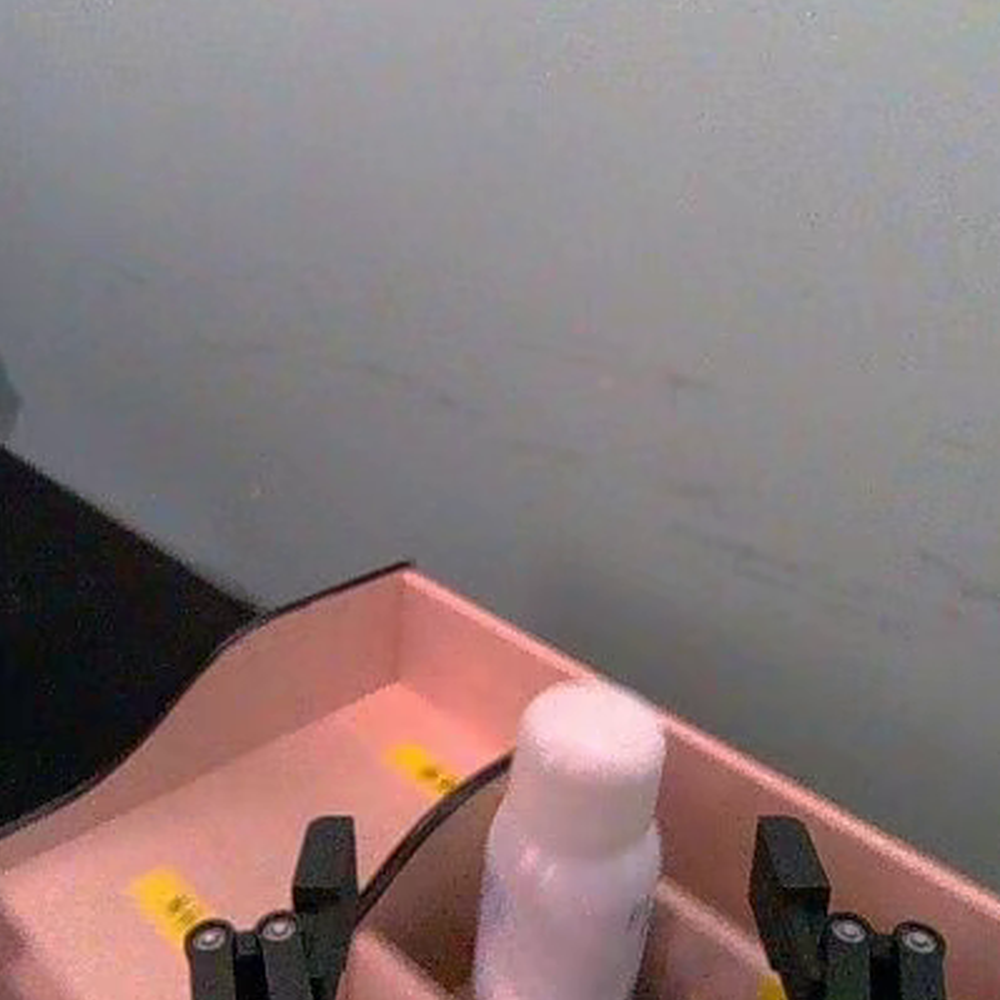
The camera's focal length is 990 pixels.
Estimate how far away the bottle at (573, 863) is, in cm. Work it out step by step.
True size ~ 4.4 cm
Edge pixels: (483, 854), (660, 873)
Size in pixels = sqrt((660 - 483)**2 + (873 - 854)**2) = 178 px
Distance = focal length * true size / size in pixels = 990 * 4.4 / 178 = 24.5 cm
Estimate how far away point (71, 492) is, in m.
0.754
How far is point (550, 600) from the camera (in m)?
0.465
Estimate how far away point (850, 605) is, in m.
0.364
